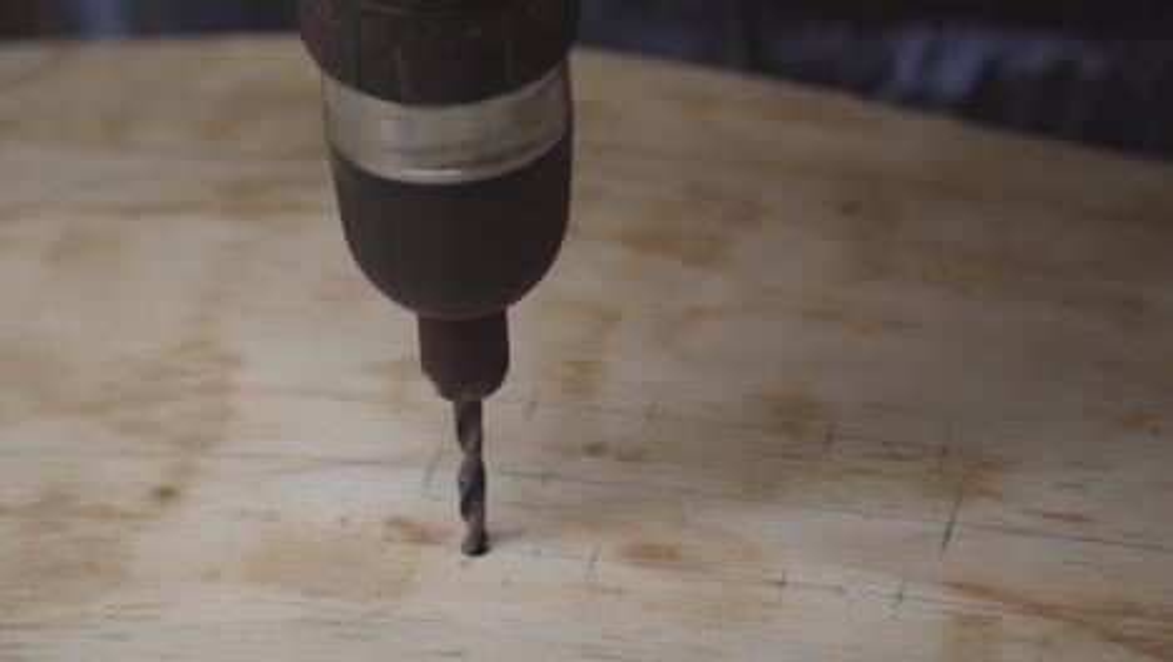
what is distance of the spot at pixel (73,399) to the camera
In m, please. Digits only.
0.574
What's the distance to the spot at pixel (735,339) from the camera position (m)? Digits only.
0.589
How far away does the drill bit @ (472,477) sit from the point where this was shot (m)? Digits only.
0.530
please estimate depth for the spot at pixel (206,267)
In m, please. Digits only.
0.613
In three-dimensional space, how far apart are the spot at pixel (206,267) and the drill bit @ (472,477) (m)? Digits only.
0.117
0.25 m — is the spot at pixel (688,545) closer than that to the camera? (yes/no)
No
